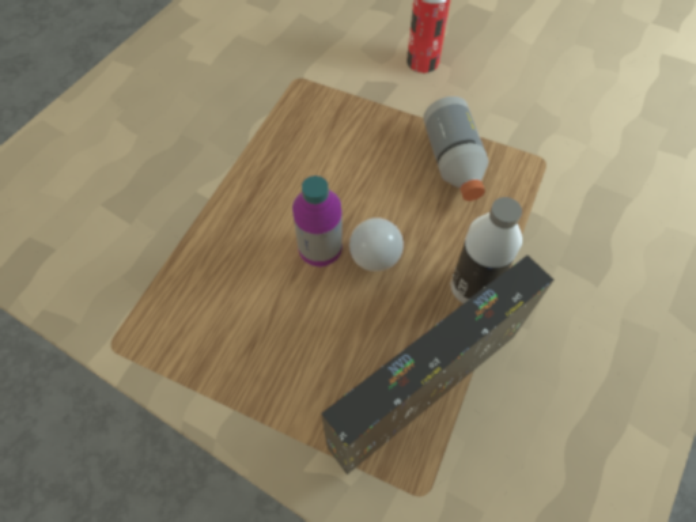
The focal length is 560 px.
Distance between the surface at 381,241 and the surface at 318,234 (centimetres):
8 centimetres
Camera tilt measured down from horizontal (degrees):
61 degrees
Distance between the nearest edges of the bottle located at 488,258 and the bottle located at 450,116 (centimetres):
9 centimetres
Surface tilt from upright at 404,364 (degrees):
90 degrees
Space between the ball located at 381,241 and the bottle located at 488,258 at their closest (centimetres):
7 centimetres
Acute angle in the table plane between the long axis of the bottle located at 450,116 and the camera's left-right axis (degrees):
80 degrees
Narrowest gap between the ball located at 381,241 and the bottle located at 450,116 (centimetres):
10 centimetres
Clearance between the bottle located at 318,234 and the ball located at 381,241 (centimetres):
1 centimetre
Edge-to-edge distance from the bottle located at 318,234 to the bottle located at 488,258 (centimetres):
15 centimetres
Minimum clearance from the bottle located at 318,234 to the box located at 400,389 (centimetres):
18 centimetres
